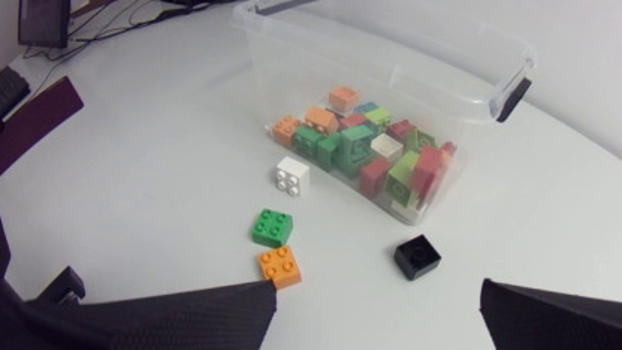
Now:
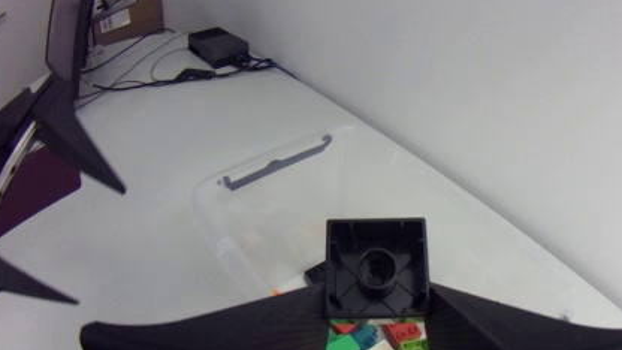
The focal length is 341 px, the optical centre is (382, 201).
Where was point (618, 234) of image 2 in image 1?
[569, 68]
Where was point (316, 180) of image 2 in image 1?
[316, 21]
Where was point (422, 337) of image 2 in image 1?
[420, 136]
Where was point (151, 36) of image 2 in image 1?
[114, 2]
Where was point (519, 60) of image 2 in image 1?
out of view
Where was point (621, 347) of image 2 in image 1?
on the gripper
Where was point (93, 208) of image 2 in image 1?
[102, 114]
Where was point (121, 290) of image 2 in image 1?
[141, 157]
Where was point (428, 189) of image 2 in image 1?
[406, 6]
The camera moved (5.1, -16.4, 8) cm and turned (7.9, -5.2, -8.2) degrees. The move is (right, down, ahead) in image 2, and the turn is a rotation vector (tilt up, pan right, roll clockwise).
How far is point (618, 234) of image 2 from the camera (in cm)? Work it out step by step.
In image 1: (569, 68)
Lens distortion: too large to triangulate
Depth ≈ 42.2 cm
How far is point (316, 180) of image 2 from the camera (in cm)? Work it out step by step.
In image 1: (316, 21)
Lens distortion: too large to triangulate
Depth ≈ 35.0 cm
